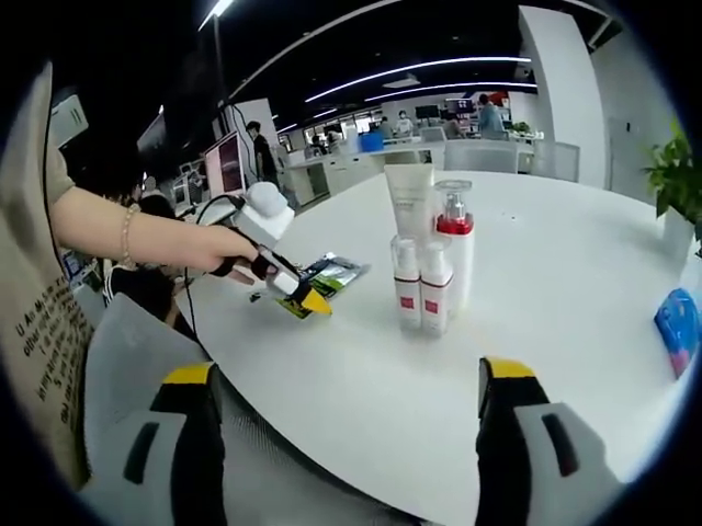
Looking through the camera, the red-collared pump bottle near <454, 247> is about 217 mm away.
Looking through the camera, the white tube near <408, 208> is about 241 mm away.
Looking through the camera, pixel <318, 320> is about 326 mm away.
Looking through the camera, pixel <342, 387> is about 223 mm away.
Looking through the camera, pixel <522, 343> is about 198 mm away.
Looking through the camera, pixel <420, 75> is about 3728 mm away.
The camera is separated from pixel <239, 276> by 314 mm.
